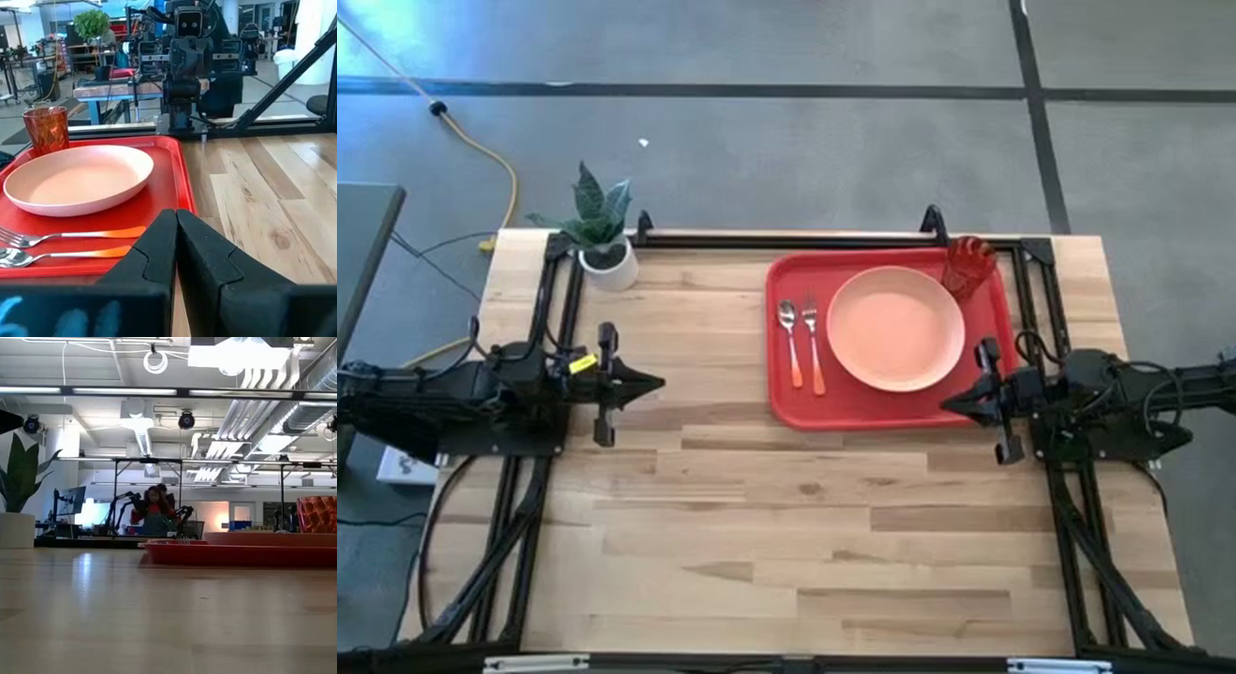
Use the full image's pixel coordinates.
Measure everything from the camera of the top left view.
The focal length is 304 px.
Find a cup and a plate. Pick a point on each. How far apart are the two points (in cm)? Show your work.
Cup: pixel (46, 127), depth ≈ 61.4 cm
Plate: pixel (80, 176), depth ≈ 57.9 cm
Offset across the image ≈ 12.5 cm
Depth offset = 61.4 - 57.9 = 3.5 cm
Total distance = √(offset across the image² + depth offset²) = √(12.5² + 3.5²) = 13.0 cm
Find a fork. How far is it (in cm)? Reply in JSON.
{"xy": [58, 235], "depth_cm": 40.5}
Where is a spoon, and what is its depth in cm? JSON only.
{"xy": [46, 253], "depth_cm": 37.8}
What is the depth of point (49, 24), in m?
4.804
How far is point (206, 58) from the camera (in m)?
0.514
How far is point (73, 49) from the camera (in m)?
4.882
